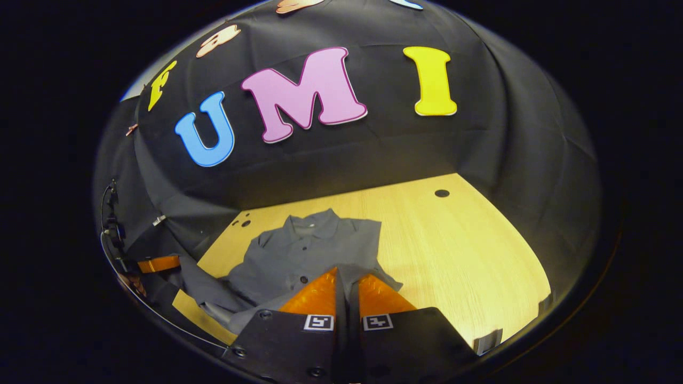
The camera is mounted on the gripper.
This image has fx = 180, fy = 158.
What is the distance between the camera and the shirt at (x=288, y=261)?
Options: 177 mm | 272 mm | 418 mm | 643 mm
418 mm
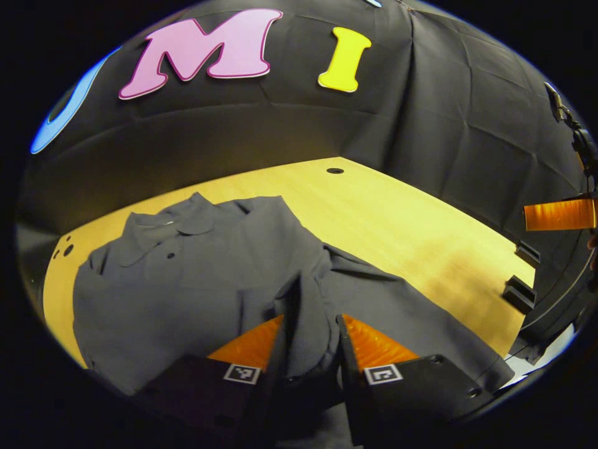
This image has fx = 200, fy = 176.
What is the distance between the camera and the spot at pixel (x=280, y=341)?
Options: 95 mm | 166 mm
95 mm
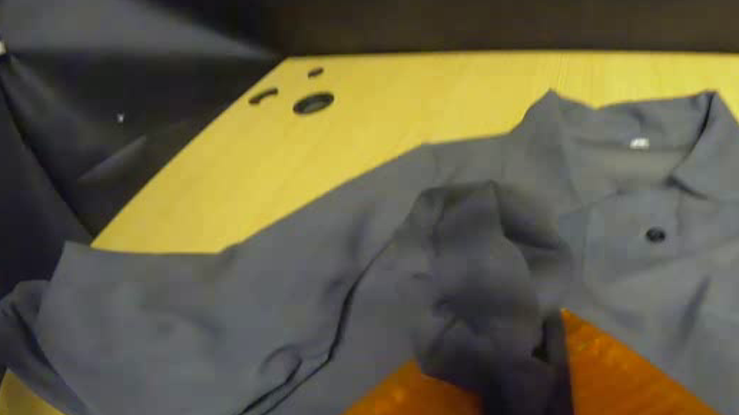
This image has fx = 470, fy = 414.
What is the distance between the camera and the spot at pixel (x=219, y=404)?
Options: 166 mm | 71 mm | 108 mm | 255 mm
255 mm
